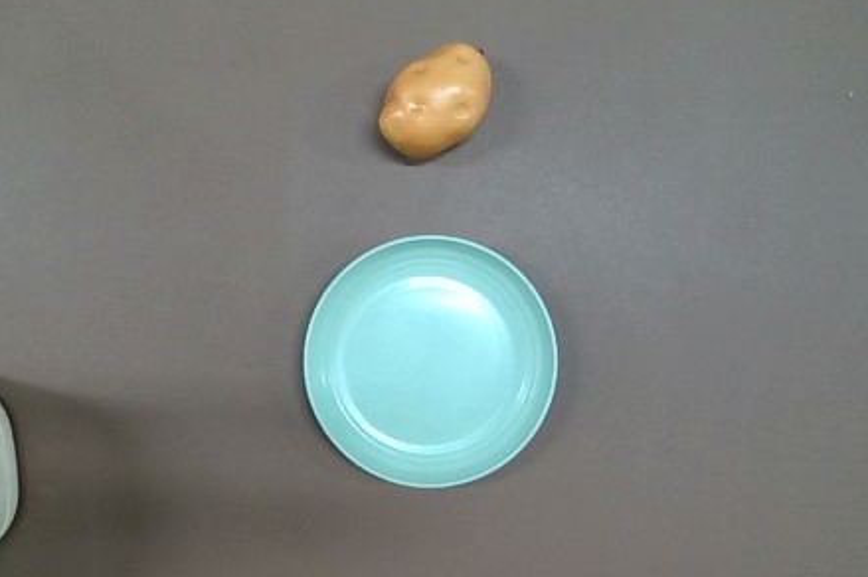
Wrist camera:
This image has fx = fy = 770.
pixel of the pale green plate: column 434, row 362
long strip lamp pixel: long strip lamp not visible
